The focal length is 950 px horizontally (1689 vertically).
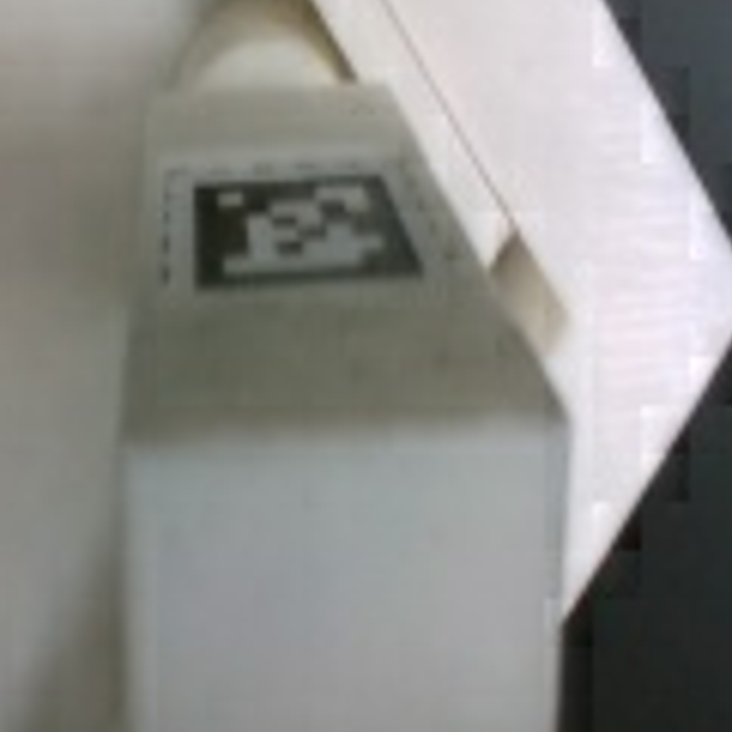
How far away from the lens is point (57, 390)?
161 mm

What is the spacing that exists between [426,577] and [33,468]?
0.371 feet

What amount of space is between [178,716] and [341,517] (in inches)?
0.57

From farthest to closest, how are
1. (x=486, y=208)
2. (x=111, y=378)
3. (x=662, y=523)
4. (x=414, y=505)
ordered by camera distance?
(x=662, y=523) > (x=111, y=378) > (x=486, y=208) > (x=414, y=505)

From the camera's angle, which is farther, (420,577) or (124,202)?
(124,202)

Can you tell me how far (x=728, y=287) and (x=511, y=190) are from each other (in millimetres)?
33

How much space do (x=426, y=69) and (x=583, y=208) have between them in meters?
0.025

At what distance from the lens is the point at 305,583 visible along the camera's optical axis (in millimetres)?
67

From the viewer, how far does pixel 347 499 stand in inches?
2.63

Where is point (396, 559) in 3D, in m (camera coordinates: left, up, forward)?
(-0.002, -0.008, 0.068)

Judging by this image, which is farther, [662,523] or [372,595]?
[662,523]

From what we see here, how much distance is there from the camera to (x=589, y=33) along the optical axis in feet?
0.440

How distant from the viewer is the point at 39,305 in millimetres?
158

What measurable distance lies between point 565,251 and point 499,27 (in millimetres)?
21

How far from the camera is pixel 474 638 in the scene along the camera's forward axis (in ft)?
0.231

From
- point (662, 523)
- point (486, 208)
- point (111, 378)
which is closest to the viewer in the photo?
point (486, 208)

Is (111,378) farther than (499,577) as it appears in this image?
Yes

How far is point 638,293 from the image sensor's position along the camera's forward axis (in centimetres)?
14.2

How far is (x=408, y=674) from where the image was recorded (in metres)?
0.070

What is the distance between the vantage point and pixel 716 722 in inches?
7.57

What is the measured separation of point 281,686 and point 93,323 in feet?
0.331

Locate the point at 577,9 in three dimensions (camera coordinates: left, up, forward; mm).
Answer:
(-28, 27, 133)

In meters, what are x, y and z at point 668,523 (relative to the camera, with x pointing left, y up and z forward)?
(-0.055, -0.016, 0.183)
